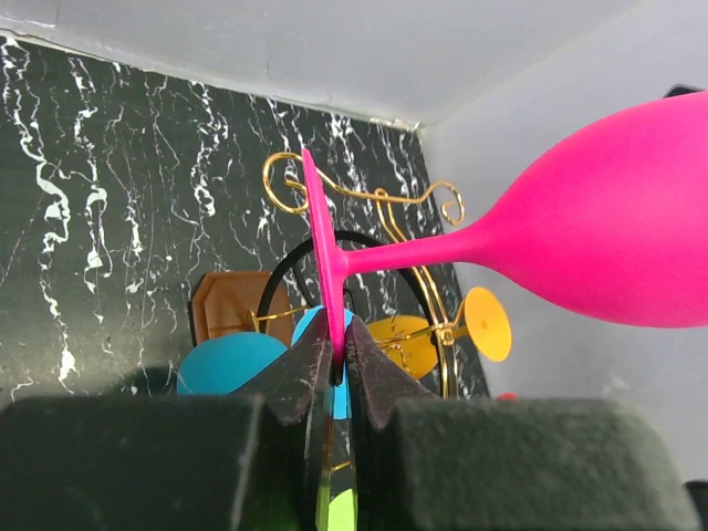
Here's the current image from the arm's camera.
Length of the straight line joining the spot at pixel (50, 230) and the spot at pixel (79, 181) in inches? approximately 2.6 in
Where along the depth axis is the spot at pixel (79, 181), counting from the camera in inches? approximately 18.4 in
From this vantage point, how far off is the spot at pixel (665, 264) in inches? approximately 4.8 in
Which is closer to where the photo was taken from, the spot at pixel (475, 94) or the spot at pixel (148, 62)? the spot at pixel (148, 62)
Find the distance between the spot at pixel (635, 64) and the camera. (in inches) approximately 28.4 in
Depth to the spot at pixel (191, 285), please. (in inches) approximately 20.5 in
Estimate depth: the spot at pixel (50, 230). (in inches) approximately 17.2 in
